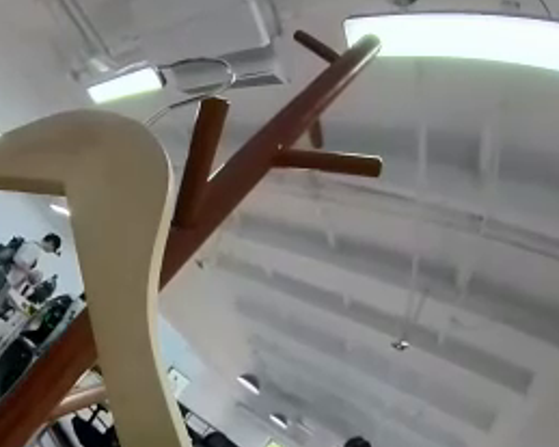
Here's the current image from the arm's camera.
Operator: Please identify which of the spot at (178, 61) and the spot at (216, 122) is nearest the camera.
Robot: The spot at (216, 122).
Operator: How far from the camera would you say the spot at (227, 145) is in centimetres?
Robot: 337 centimeters.
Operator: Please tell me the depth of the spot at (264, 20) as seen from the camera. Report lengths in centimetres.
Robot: 161 centimeters.
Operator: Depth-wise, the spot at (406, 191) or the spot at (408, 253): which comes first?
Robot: The spot at (406, 191).
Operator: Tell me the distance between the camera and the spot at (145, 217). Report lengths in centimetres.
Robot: 11 centimeters.
